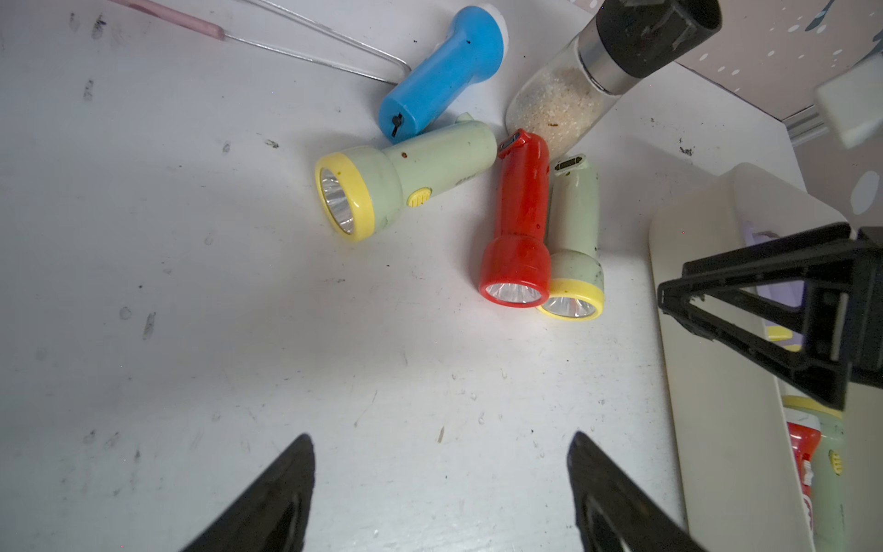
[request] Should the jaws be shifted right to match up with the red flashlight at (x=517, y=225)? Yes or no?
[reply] yes
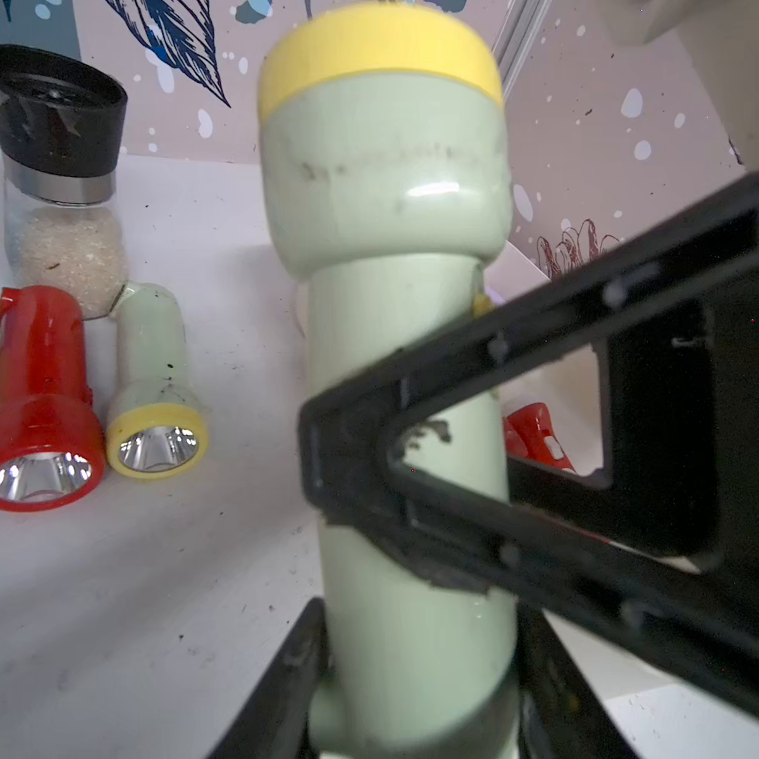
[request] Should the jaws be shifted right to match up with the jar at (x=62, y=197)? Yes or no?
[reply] no
